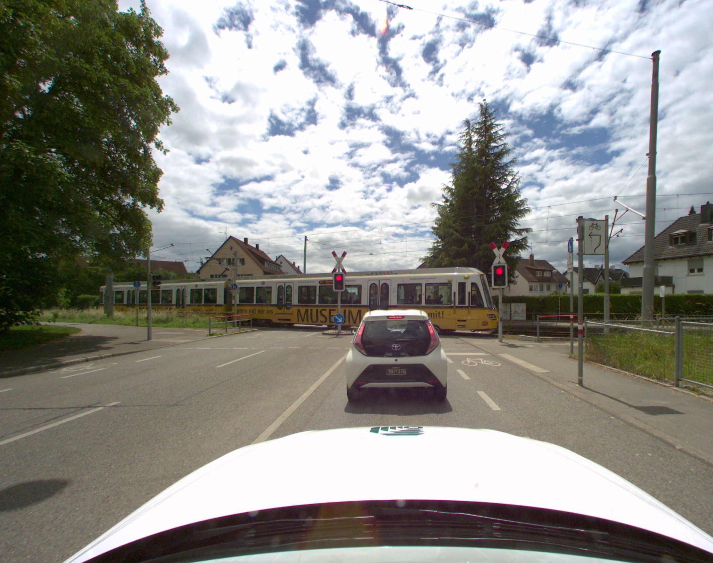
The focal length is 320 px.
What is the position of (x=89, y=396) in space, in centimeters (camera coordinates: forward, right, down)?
(614, -463, 201)

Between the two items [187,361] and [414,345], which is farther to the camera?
[187,361]

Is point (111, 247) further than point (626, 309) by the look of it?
No

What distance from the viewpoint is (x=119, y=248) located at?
50.9 feet

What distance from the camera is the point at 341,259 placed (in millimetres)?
17703

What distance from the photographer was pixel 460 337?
50.4 feet

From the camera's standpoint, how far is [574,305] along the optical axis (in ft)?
74.9

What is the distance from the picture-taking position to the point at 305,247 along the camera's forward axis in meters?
41.8

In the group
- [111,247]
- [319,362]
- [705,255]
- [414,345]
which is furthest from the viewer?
[705,255]

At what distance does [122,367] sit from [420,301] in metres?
13.2

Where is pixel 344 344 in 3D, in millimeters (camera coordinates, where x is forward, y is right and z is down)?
(12901, -436, 2471)

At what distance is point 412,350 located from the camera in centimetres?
493

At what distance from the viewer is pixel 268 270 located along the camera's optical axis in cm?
5971

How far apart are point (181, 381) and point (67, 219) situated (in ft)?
27.4

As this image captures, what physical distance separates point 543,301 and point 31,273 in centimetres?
2954

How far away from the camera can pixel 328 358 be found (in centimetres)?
930

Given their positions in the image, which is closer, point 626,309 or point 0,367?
point 0,367

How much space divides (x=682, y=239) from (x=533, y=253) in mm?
31468

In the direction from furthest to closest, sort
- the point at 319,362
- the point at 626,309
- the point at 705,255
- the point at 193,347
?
the point at 705,255
the point at 626,309
the point at 193,347
the point at 319,362

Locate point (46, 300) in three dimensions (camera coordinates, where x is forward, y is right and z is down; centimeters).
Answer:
(1626, -1379, 90)

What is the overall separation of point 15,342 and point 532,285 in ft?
196

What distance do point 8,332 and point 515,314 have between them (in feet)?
94.1

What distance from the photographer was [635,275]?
107ft
